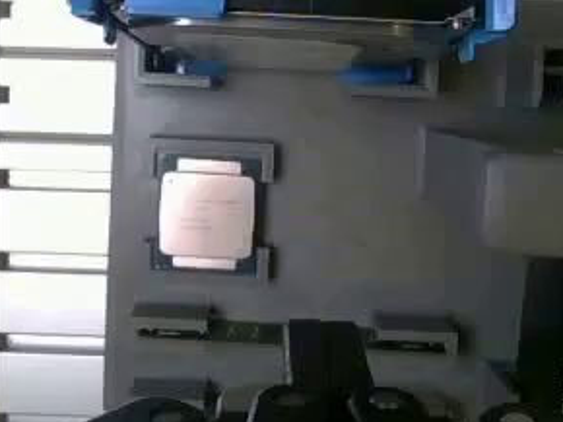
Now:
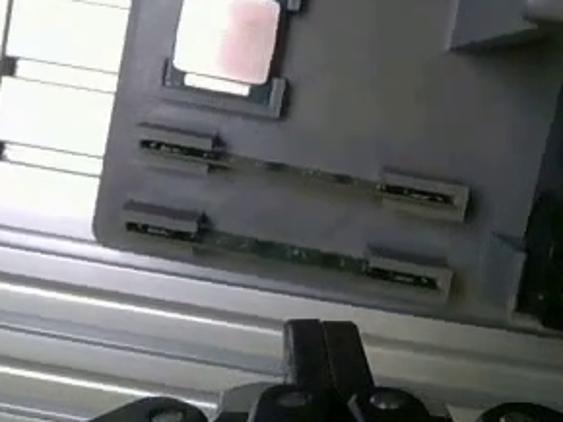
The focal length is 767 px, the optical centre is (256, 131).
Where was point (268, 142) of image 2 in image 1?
[261, 305]
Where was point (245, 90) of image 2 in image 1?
[232, 264]
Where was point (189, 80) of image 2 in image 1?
[176, 262]
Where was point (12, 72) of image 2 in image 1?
[5, 264]
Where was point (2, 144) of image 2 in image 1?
[6, 334]
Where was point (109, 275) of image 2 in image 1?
out of view
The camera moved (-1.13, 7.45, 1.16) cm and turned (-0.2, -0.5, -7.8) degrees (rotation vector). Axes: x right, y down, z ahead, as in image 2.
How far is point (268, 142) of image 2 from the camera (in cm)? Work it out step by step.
In image 1: (261, 305)
Lens distortion: small
Corrected for the turn = (261, 305) rotated by (0.2, 0.5, 7.8) degrees = (244, 302)
Disparity in y = 302 - 142 = 160 px
Pixels from centre = 302 - 131 = 171 px
Depth = (focal length * move down - pixels from centre * move ahead) / disparity = (767 * 7.45 - 171 * 1.16) / 160 = (5714.15 - 198.36) / 160 = 5515.79 / 160 = 34.5 cm
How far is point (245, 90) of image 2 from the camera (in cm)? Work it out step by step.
In image 1: (232, 264)
Lens distortion: small
Corrected for the turn = (232, 264) rotated by (0.2, 0.5, 7.8) degrees = (221, 257)
Disparity in y = 257 - 90 = 167 px
Pixels from centre = 257 - 131 = 126 px
Depth = (focal length * move down - pixels from centre * move ahead) / disparity = (767 * 7.45 - 126 * 1.16) / 167 = (5714.15 - 146.16) / 167 = 5567.99 / 167 = 33.3 cm
